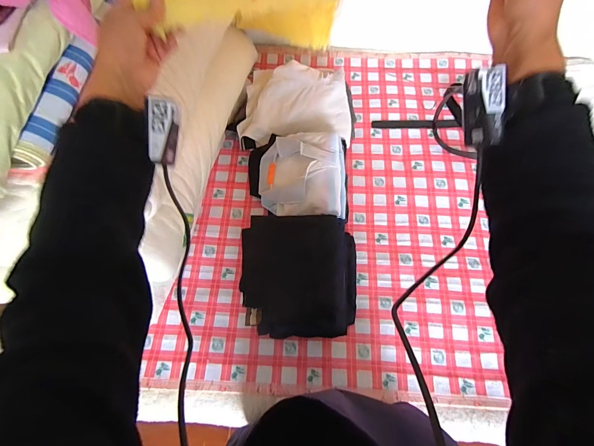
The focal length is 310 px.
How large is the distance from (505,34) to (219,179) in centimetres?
87.0

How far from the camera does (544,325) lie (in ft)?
0.742

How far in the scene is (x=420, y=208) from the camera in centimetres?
97.5

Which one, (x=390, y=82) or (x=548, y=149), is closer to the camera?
(x=548, y=149)

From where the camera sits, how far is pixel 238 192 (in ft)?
3.343

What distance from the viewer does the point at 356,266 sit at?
90.0cm

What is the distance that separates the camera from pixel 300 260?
2.379ft

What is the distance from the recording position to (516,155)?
28.4 cm

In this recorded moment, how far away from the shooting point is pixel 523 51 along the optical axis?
28.2 centimetres

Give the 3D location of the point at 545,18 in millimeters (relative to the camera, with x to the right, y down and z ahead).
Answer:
(222, -182, 274)

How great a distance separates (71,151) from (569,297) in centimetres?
45.2

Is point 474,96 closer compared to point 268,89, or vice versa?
point 474,96

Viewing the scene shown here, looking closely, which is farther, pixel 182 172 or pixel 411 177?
pixel 411 177

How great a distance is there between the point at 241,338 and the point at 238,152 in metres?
0.611

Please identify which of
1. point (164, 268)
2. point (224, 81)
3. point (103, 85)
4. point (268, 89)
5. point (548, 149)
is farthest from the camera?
point (268, 89)

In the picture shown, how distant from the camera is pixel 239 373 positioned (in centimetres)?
80.4

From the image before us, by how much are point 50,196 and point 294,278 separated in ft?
1.683

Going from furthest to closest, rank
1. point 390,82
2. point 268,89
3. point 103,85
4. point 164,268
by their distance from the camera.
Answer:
point 390,82, point 268,89, point 164,268, point 103,85

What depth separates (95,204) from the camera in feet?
0.954

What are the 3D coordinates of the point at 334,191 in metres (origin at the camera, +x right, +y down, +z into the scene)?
(0.106, -0.089, 0.864)

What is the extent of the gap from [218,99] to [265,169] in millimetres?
234

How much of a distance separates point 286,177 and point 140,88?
570mm

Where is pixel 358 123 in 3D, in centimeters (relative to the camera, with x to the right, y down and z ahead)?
(22.0, -35.5, 109.3)
